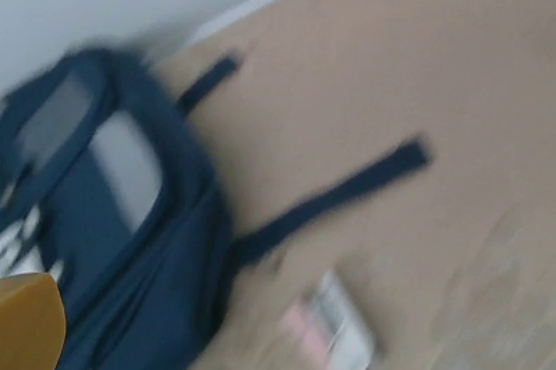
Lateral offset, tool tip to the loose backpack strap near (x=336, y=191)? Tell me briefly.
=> My estimate is 0.3 cm to the left.
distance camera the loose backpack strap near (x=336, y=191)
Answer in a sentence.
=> The camera is 39.5 cm from the loose backpack strap near (x=336, y=191).
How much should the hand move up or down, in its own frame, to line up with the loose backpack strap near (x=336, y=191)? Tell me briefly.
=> Shift 15.6 cm down.
